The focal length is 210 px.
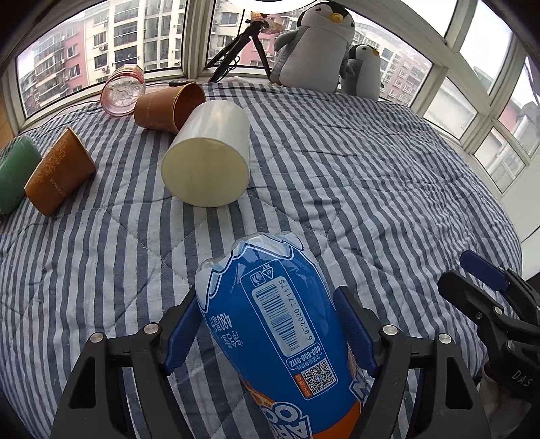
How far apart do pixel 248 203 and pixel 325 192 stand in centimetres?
8.9

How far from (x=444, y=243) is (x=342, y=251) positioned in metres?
0.20

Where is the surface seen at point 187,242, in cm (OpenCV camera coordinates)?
(-6.9, 1.1, 16.1)

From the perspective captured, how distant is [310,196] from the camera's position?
21.5 centimetres

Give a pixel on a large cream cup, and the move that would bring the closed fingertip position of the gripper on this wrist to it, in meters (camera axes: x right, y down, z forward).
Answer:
[209,169], offset (-0.047, -0.082, 0.021)

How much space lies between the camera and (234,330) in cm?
7.6

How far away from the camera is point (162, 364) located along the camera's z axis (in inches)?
2.25

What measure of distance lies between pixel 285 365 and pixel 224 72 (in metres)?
0.51

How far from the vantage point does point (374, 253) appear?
19.3cm

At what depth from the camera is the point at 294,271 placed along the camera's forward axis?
83 mm

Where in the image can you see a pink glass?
(123, 91)

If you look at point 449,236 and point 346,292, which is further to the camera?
point 449,236

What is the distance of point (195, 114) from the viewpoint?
0.16 metres

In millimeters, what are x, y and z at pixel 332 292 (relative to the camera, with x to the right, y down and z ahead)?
(52, 52, 165)

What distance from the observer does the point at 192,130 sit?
5.36 inches

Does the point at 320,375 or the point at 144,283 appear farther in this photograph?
the point at 144,283

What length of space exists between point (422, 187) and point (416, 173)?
36 millimetres

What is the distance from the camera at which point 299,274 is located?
8.4cm

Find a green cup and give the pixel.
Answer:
(14, 176)
